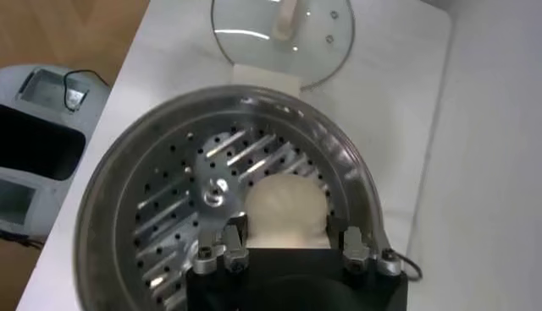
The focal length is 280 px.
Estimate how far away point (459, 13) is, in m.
0.62
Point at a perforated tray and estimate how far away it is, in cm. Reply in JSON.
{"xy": [182, 211], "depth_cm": 33.1}
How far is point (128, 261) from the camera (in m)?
0.31
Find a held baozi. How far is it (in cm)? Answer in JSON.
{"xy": [287, 210], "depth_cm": 22.9}
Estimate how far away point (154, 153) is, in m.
0.34
